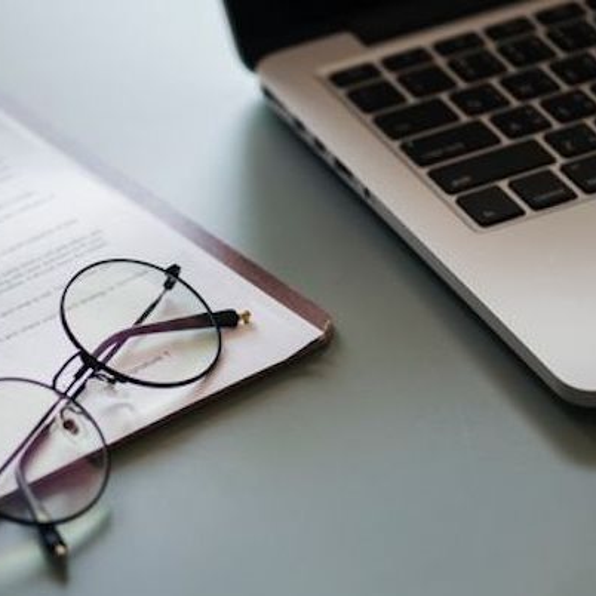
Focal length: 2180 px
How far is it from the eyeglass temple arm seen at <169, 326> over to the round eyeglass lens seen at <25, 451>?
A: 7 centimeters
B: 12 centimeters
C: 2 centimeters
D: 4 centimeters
A

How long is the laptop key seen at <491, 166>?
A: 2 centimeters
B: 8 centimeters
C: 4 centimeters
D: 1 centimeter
C

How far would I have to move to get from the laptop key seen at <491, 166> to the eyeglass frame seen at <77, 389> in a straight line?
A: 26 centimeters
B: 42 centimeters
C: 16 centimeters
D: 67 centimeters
C

